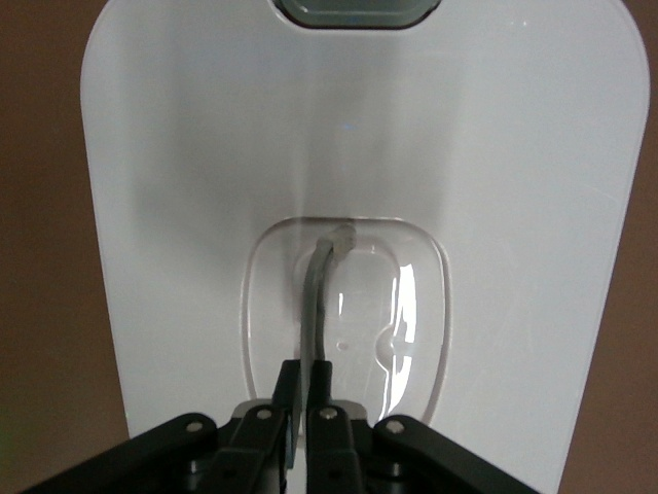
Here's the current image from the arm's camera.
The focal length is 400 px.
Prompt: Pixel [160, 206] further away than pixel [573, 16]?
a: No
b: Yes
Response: b

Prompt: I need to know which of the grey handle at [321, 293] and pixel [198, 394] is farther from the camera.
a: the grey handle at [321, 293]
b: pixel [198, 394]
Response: b

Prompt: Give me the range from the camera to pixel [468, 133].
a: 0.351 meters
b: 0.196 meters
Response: b

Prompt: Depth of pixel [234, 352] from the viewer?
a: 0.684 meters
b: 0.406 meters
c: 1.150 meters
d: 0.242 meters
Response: d

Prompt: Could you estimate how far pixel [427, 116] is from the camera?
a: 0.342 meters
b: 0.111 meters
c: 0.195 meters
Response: c

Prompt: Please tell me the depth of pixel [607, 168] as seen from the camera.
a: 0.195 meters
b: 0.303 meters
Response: a

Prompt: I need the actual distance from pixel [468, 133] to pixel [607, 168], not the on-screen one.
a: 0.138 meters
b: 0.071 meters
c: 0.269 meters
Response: b

